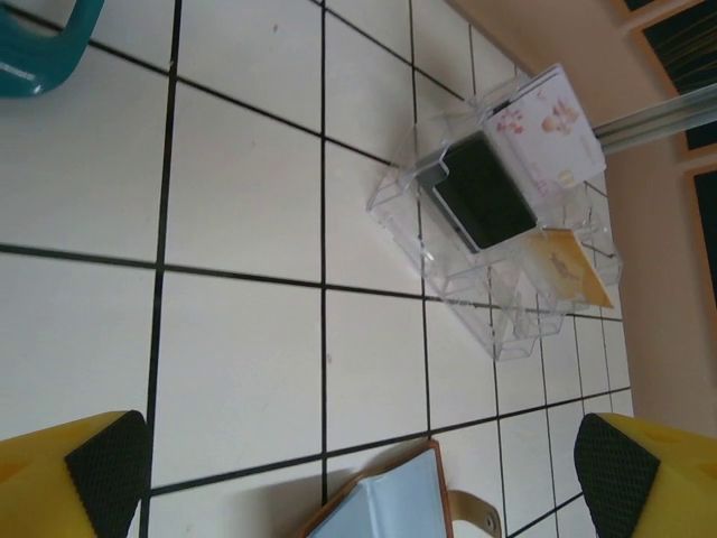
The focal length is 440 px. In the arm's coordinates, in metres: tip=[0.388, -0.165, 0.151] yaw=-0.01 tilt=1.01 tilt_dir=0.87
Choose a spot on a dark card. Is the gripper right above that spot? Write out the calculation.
Dark card: pixel (482, 193)
Where the gripper would land: (131, 407)
Gap right in the picture: about 0.189 m
Gap up in the picture: about 0.137 m
Picture right, in the arm's axes = (cos(yaw), sin(yaw)) = (cos(-0.01), sin(-0.01)) = (1.000, -0.010)
Picture up, in the arm's axes = (-sin(yaw), cos(yaw)) = (0.010, 1.000)
Move = gap right * picture right + gap up * picture up = 0.189 * (1.000, -0.010) + 0.137 * (0.010, 1.000) = (0.190, 0.135) m
New position = tip + move = (0.388, -0.165) + (0.190, 0.135) = (0.578, -0.030) m
Length of the move = sqrt(0.190^2 + 0.135^2) = 0.233 m
Lined up (within 0.02 m)? 0.233 >= 0.02, so no
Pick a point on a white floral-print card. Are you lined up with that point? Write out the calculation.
White floral-print card: pixel (549, 112)
Where the gripper would land: (131, 407)
Gap right in the picture: about 0.205 m
Gap up in the picture: about 0.187 m
Picture right, in the arm's axes = (cos(yaw), sin(yaw)) = (cos(-0.01), sin(-0.01)) = (1.000, -0.010)
Picture up, in the arm's axes = (-sin(yaw), cos(yaw)) = (0.010, 1.000)
Move = gap right * picture right + gap up * picture up = 0.205 * (1.000, -0.010) + 0.187 * (0.010, 1.000) = (0.207, 0.185) m
New position = tip + move = (0.388, -0.165) + (0.207, 0.185) = (0.595, 0.020) m
Length of the move = sqrt(0.207^2 + 0.185^2) = 0.278 m
Lined up (within 0.02 m)? 0.278 >= 0.02, so no
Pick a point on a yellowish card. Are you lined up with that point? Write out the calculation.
Yellowish card: pixel (571, 269)
Where the gripper would land: (131, 407)
Gap right in the picture: about 0.289 m
Gap up in the picture: about 0.098 m
Picture right, in the arm's axes = (cos(yaw), sin(yaw)) = (cos(-0.01), sin(-0.01)) = (1.000, -0.010)
Picture up, in the arm's axes = (-sin(yaw), cos(yaw)) = (0.010, 1.000)
Move = gap right * picture right + gap up * picture up = 0.289 * (1.000, -0.010) + 0.098 * (0.010, 1.000) = (0.290, 0.095) m
New position = tip + move = (0.388, -0.165) + (0.290, 0.095) = (0.678, -0.070) m
Length of the move = sqrt(0.290^2 + 0.095^2) = 0.305 m
Lined up (within 0.02 m)? 0.305 >= 0.02, so no
